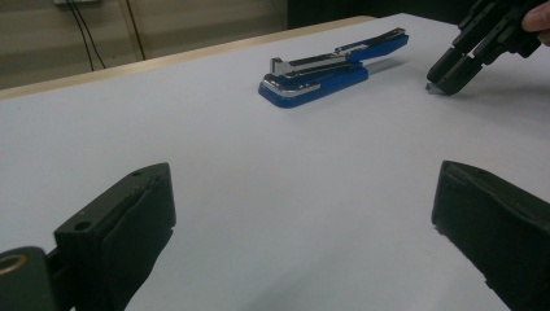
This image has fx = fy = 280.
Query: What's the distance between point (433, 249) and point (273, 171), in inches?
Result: About 4.6 in
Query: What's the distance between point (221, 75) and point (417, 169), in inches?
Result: About 9.8 in
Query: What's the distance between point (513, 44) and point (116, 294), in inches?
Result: About 14.0 in
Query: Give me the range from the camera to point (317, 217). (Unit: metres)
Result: About 0.182 m
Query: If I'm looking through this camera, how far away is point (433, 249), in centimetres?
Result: About 16.4 cm
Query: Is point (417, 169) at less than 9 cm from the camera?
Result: No
